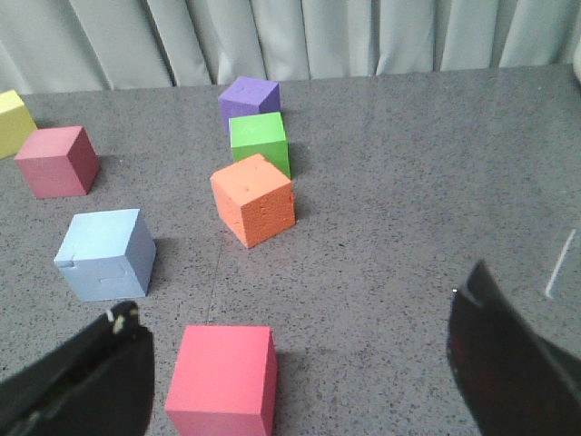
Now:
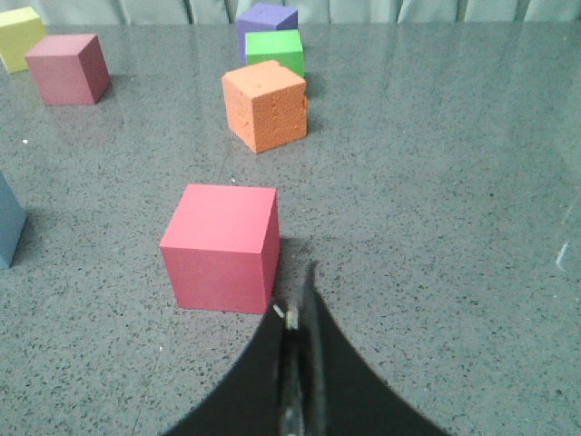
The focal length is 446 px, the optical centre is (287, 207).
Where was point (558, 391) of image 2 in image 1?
out of view
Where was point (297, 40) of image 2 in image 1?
[280, 126]
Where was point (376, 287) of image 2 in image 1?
[371, 409]
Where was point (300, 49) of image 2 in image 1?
[283, 137]
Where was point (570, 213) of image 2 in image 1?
[548, 308]
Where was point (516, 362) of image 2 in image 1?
out of view
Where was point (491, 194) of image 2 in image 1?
hidden
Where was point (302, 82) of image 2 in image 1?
[288, 182]
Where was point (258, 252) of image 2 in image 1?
[257, 412]
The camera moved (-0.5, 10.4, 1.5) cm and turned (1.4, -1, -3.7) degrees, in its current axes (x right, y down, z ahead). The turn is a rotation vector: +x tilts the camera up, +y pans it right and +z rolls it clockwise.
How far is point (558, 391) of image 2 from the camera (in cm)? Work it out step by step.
Match in image 1: out of view, so can't triangulate
Depth by eye: about 25.1 cm
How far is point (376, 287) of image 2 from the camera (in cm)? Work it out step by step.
Match in image 1: (371, 409)
Lens distortion: small
Without the rotation = (371, 409) rotated by (-1.4, 1, 3.7) degrees = (366, 428)
Shift in y = 428 - 287 = 141 px
Pixels from centre = 428 - 207 = 221 px
Depth = (focal length * move down - pixels from centre * move ahead) / shift = (446 * 10.4 - 221 * 1.5) / 141 = (4638.4 - 331.5) / 141 = 4306.9 / 141 = 30.5 cm
